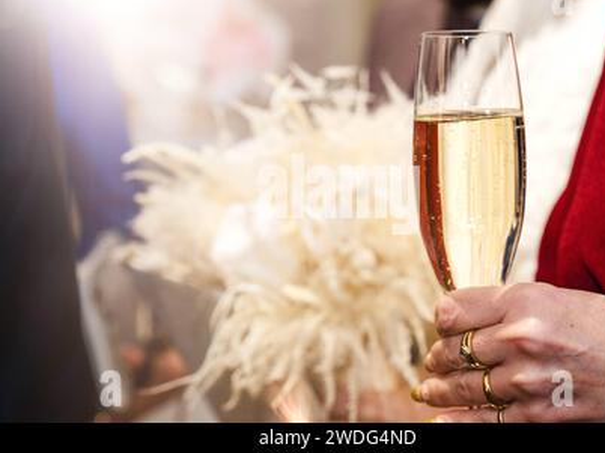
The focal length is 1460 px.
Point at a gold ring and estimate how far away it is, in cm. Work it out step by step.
Pixel: (491, 393)
Opposite edges: (483, 373), (500, 408)
Apparent size = √((500 - 483)² + (408 - 373)²) = 39 px
Actual size ≈ 2.0 cm
Distance = focal length × actual size / apparent size = 1460 × 2.0 / 39 = 74.9 cm
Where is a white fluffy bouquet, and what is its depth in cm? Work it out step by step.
Pixel: (297, 243)
Opposite edges: (273, 80), (351, 417)
Apparent size = √((351 - 273)² + (417 - 80)²) = 346 px
Actual size ≈ 23.6 cm
Distance = focal length × actual size / apparent size = 1460 × 23.6 / 346 = 99.6 cm
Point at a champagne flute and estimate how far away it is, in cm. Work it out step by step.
Pixel: (468, 155)
Opposite edges: (465, 32), (471, 285)
Apparent size = √((471 - 465)² + (285 - 32)²) = 253 px
Actual size ≈ 13.3 cm
Distance = focal length × actual size / apparent size = 1460 × 13.3 / 253 = 76.8 cm
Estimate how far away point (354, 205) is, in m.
0.983
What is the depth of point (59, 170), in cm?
123.7
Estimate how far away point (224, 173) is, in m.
1.045
